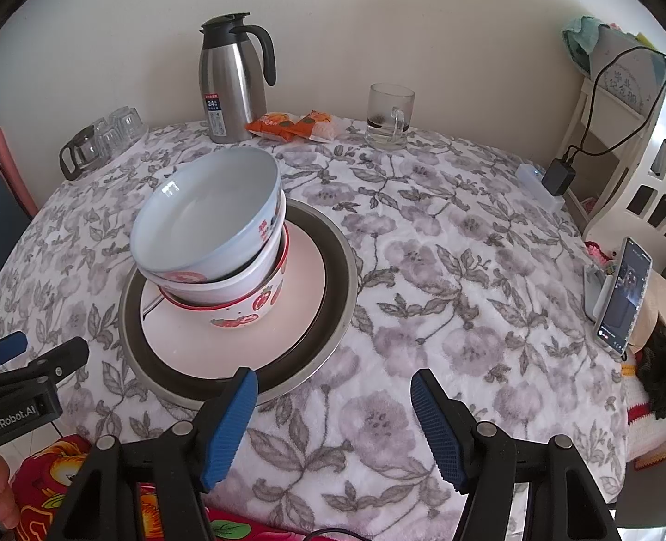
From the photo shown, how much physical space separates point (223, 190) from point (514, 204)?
45.5cm

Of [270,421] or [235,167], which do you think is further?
[270,421]

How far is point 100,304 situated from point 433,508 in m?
0.452

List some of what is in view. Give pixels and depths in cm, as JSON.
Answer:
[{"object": "metal dish", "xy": [339, 304], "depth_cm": 22.5}, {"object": "white plate", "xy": [233, 335], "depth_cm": 21.5}]

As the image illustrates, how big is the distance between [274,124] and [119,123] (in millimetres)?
435

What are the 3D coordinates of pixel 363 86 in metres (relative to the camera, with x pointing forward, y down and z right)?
(0.533, -0.412, 0.067)

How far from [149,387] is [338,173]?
0.385 m

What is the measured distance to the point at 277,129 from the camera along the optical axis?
1.567ft

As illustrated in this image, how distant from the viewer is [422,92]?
517 mm

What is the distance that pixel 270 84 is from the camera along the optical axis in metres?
0.426

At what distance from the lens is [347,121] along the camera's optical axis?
1.829ft

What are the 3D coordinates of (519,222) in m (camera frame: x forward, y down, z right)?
(0.386, -0.084, 0.302)

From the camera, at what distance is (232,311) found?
18.7 cm

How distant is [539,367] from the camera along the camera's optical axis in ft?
0.804

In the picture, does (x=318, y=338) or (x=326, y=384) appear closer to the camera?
(x=318, y=338)

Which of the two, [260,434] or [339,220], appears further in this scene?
[339,220]

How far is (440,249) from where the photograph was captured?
0.342 meters

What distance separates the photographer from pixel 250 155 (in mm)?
190
